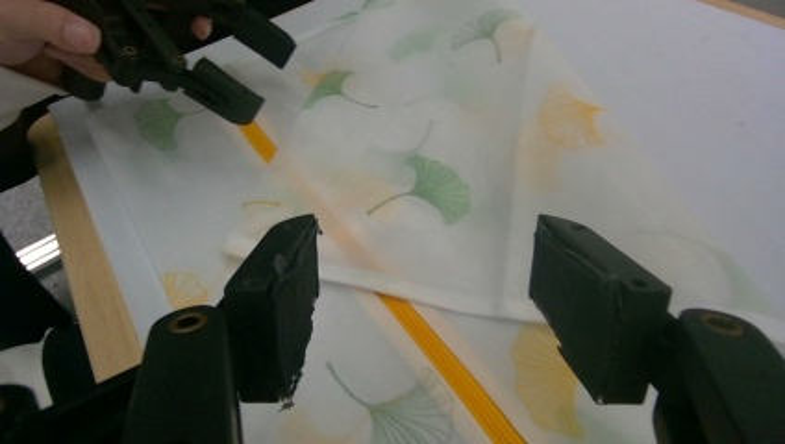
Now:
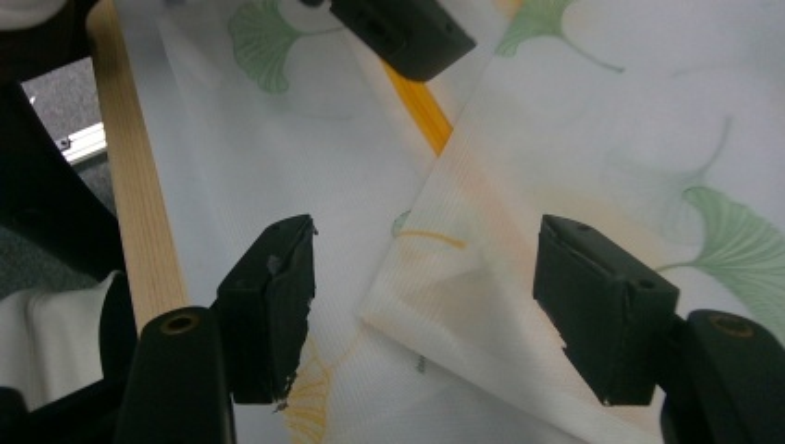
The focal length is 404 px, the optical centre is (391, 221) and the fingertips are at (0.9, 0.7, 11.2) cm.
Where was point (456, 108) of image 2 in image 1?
[279, 138]
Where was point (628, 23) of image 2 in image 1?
[380, 83]
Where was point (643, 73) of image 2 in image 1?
[387, 106]
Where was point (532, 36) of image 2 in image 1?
[325, 96]
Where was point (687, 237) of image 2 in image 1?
[407, 181]
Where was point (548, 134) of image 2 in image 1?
[333, 144]
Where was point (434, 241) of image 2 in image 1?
[263, 205]
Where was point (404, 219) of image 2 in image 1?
[247, 199]
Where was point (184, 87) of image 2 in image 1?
[106, 158]
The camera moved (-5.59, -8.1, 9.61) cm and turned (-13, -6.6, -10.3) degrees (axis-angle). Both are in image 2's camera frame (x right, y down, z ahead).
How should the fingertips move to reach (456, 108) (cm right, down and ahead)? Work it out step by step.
In image 1: (279, 138)
Lens distortion: small
Corrected for the turn = (279, 138) rotated by (13, 6.6, 10.3) degrees = (347, 23)
Disparity in x = 347 - 456 = -109 px
Pixels from centre = 347 - 391 = -44 px
Depth = (focal length * move right - pixels from centre * move ahead) / disparity = (404 * (-5.59) - (-44) * 9.61) / (-109) = (-2258.36 - (-422.84)) / (-109) = -1835.52 / (-109) = 16.8 cm
Right of the camera = (x - centre x) * depth / focal length = (456 - 391) * 16.8 / 404 = 2.7 cm
Down from the camera = (y - centre y) * depth / focal length = (108 - 221) * 16.8 / 404 = -4.7 cm
From the fingertips = (right, down, depth) - fingertips = (2.7, -4.7, 16.8) - (0.9, 0.7, 11.2) = (1.8, -5.4, 5.6) cm
Between the fingers? no
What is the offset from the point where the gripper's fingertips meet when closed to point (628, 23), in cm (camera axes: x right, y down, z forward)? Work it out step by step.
In image 1: (380, 83)
Lens distortion: small
Corrected for the turn = (380, 83) rotated by (13, 6.6, 10.3) degrees = (465, -26)
Disparity in x = 465 - 628 = -163 px
Pixels from centre = 465 - 391 = 74 px
Depth = (focal length * move right - pixels from centre * move ahead) / disparity = (404 * (-5.59) - 74 * 9.61) / (-163) = (-2258.36 - 711.14) / (-163) = -2969.5 / (-163) = 18.2 cm
Right of the camera ~ 10.8 cm
Down from the camera ~ -9.1 cm
From the fingertips = (right, down, depth) - fingertips = (10.8, -9.1, 18.2) - (0.9, 0.7, 11.2) = (9.9, -9.8, 7.0) cm
Between the fingers? no
